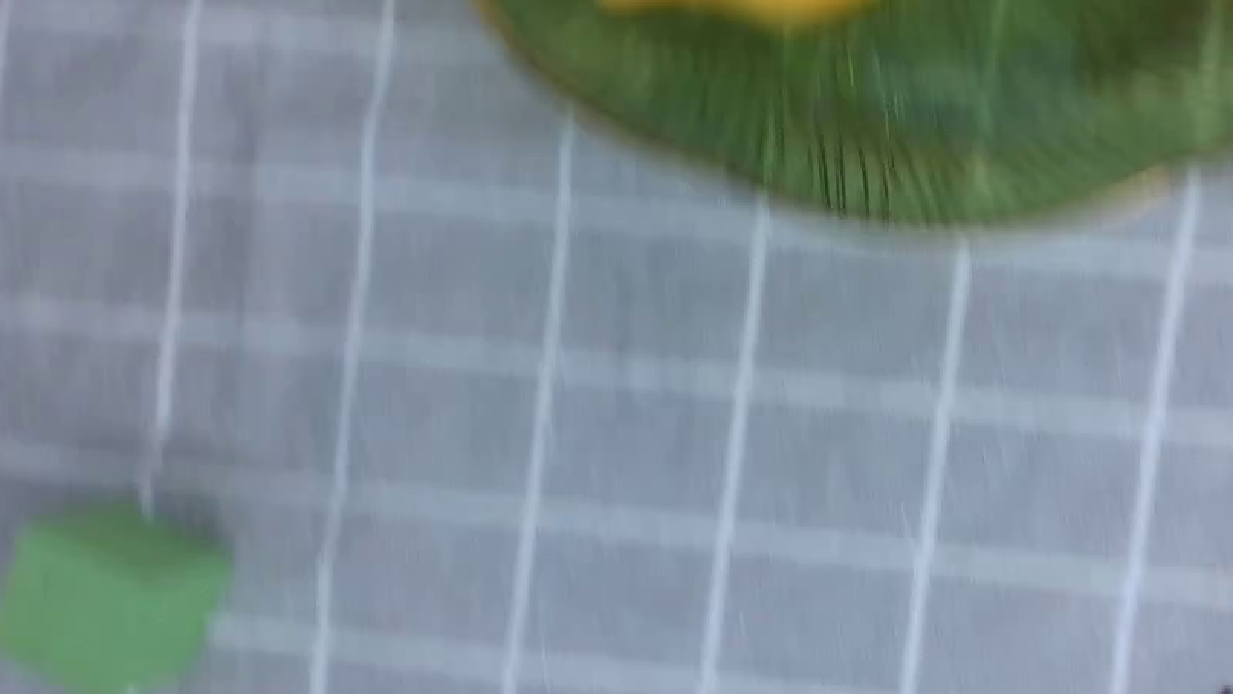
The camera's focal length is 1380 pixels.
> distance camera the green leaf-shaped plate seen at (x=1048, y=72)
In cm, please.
It's roughly 29.3 cm from the lens.
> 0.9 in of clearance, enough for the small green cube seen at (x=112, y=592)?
No
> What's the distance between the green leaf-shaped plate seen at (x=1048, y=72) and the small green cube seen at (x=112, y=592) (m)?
Somewhere around 0.236 m.
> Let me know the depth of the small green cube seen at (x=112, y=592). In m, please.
Looks like 0.314 m.
